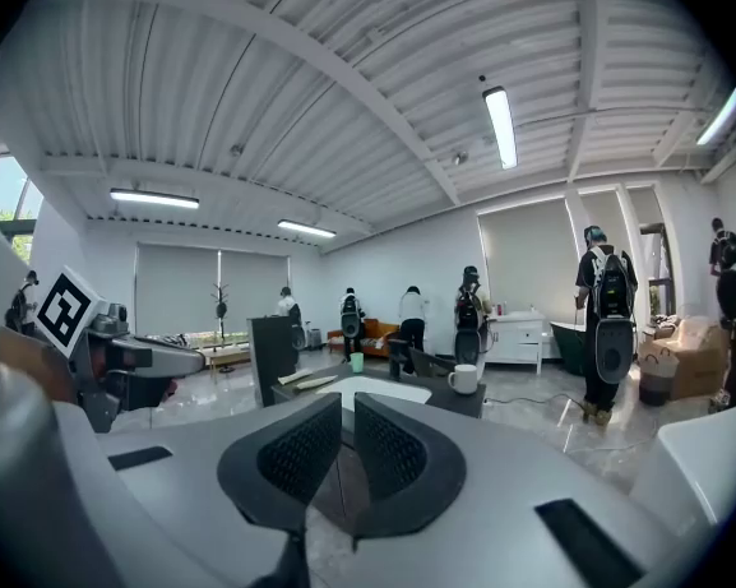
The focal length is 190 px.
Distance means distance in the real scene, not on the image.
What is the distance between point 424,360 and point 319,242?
4251mm

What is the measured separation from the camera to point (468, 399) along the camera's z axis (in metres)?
0.585

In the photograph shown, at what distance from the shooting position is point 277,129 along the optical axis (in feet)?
4.675

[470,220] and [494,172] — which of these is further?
[470,220]

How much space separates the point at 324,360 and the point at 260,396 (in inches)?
84.81

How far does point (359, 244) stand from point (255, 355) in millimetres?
3513

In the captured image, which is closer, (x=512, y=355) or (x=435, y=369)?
(x=435, y=369)

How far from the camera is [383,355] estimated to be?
132.84 inches

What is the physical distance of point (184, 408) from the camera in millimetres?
1462

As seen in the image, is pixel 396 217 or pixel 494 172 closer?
pixel 494 172

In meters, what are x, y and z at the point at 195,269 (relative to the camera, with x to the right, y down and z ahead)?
(-3.519, -0.518, 3.077)

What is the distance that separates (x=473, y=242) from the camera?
10.104 ft

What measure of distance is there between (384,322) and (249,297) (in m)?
3.049

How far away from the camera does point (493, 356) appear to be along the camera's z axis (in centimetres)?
245.3

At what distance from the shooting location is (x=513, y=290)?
2.739m

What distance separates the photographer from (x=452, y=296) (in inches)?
129.49

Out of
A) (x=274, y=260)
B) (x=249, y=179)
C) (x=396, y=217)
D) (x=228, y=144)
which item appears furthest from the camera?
(x=274, y=260)

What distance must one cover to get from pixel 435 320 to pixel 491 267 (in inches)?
52.98

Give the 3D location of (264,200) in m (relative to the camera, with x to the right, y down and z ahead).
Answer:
(-1.429, -1.323, 2.331)

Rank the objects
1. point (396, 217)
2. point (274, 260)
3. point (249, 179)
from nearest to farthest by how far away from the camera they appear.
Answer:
1. point (249, 179)
2. point (396, 217)
3. point (274, 260)

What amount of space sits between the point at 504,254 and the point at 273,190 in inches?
146.01

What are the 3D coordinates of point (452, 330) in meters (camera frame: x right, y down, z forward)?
(1.494, 0.648, 3.265)

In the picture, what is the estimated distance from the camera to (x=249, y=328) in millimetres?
1648
